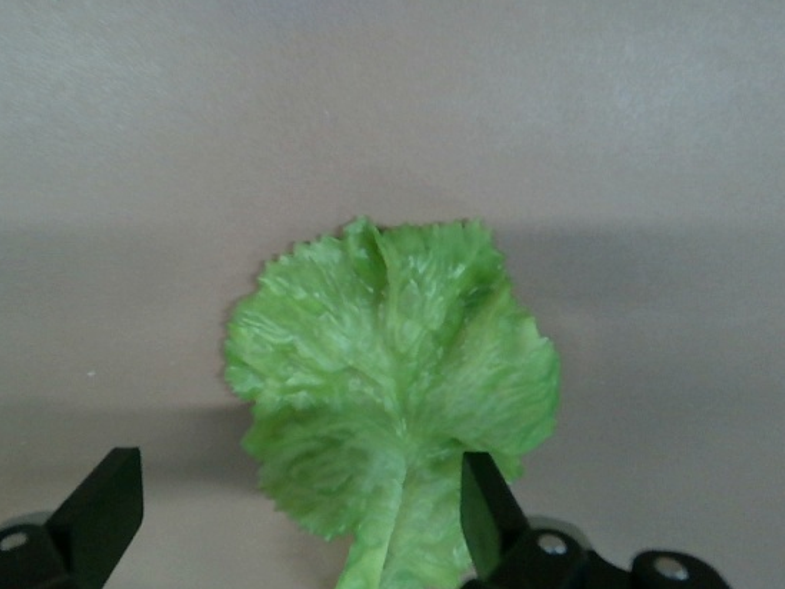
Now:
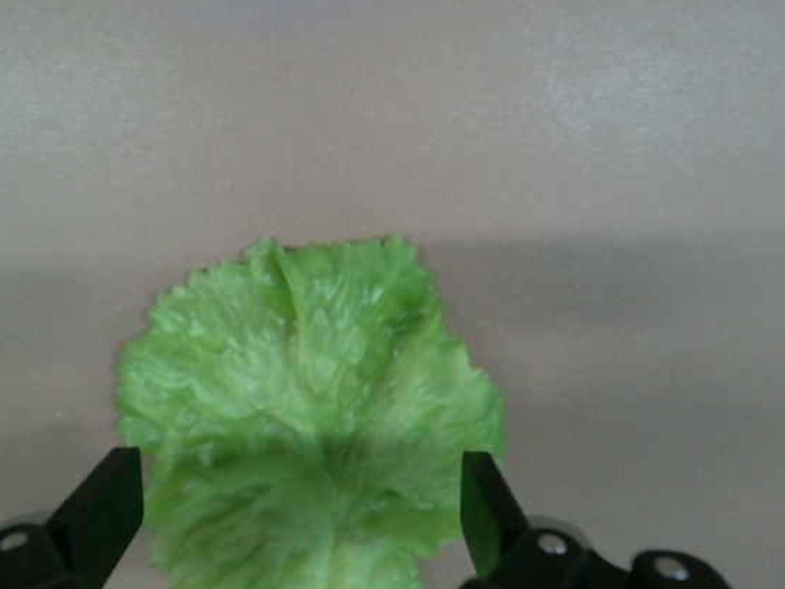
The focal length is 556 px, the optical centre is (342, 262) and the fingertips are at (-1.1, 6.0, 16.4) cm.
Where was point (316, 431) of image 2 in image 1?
[396, 386]
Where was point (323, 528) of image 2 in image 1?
[399, 467]
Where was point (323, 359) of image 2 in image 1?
[411, 324]
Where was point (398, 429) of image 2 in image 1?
[469, 386]
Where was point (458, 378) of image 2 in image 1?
[527, 344]
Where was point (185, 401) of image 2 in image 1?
[286, 354]
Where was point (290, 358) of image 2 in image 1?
[379, 321]
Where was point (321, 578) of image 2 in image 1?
[393, 509]
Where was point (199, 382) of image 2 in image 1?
[300, 339]
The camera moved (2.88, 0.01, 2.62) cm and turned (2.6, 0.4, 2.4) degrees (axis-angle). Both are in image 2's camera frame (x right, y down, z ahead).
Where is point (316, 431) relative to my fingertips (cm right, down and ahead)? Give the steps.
In image 1: (396, 386)
Lens distortion: small
With the camera's turn undone = (396, 386) rotated by (-2.6, -0.4, -2.4) degrees = (398, 410)
Shift in x = 398 - 316 = 82 px
Pixels from centre = 398 - 342 = 56 px
Depth = (focal length * move right - pixels from centre * move ahead) / shift = (556 * 2.88 - 56 * 2.62) / 82 = (1601.28 - 146.72) / 82 = 1454.56 / 82 = 17.7 cm
Right of the camera = (x - centre x) * depth / focal length = (316 - 342) * 17.7 / 556 = -0.8 cm
Down from the camera = (y - centre y) * depth / focal length = (431 - 262) * 17.7 / 556 = 5.4 cm
From the fingertips = (right, down, depth) - fingertips = (-0.8, 5.4, 17.7) - (-1.1, 6.0, 16.4) = (0.3, -0.6, 1.3) cm
If I closed now, would that point be between the fingertips? maybe
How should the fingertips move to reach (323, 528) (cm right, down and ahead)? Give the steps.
In image 1: (399, 467)
Lens distortion: small
With the camera's turn undone = (399, 467) rotated by (-2.6, -0.4, -2.4) degrees = (405, 493)
Shift in x = 405 - 323 = 82 px
Pixels from centre = 405 - 342 = 63 px
Depth = (focal length * move right - pixels from centre * move ahead) / shift = (556 * 2.88 - 63 * 2.62) / 82 = (1601.28 - 165.06) / 82 = 1436.22 / 82 = 17.5 cm
Right of the camera = (x - centre x) * depth / focal length = (323 - 342) * 17.5 / 556 = -0.6 cm
Down from the camera = (y - centre y) * depth / focal length = (528 - 262) * 17.5 / 556 = 8.4 cm
From the fingertips = (right, down, depth) - fingertips = (-0.6, 8.4, 17.5) - (-1.1, 6.0, 16.4) = (0.5, 2.4, 1.1) cm
If I closed now, would that point be between the fingertips? no
